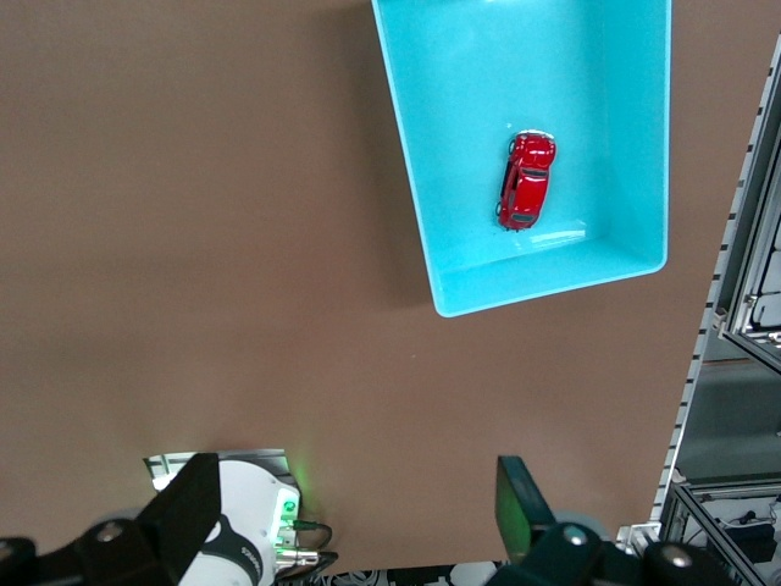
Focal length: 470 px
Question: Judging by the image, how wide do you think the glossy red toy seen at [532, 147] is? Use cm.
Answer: Roughly 4.8 cm.

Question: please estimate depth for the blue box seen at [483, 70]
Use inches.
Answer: Roughly 19.4 in.

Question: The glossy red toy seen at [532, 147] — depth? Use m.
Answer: Roughly 0.504 m.

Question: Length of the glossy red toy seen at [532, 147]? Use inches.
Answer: Roughly 4.3 in.

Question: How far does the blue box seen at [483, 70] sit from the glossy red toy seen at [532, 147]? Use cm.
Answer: Roughly 9.5 cm.

